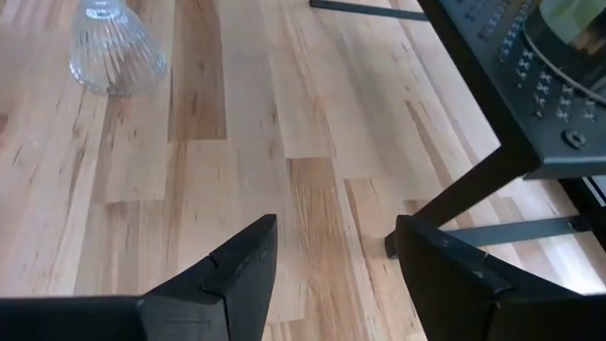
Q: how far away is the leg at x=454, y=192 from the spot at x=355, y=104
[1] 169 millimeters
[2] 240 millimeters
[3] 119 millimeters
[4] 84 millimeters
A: 1
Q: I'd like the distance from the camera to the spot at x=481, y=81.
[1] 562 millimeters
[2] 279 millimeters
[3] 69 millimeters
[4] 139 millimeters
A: 4
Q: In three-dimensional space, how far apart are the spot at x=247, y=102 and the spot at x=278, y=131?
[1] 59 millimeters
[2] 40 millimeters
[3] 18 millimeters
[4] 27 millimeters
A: 2
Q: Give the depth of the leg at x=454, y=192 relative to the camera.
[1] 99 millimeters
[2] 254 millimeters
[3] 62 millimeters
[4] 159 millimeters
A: 4
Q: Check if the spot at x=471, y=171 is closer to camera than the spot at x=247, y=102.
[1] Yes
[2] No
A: 1
